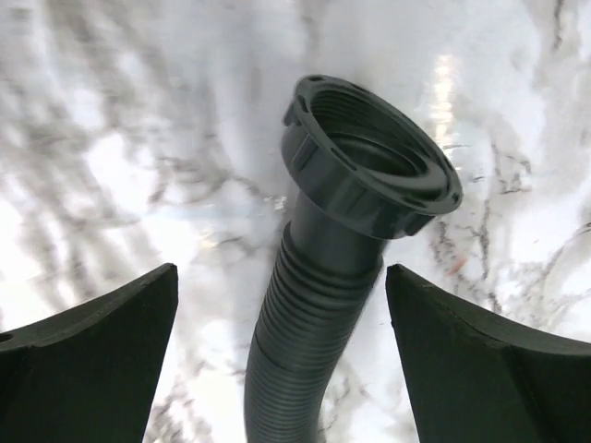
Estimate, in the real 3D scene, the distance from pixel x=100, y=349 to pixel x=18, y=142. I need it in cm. 14.1 cm
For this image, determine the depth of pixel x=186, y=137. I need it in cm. 16.8 cm
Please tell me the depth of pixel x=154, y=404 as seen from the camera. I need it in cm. 26.6 cm
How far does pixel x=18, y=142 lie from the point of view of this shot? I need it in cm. 17.4 cm
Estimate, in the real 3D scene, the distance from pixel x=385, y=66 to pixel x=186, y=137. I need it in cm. 9.3 cm
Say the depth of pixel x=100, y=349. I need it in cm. 8.9 cm
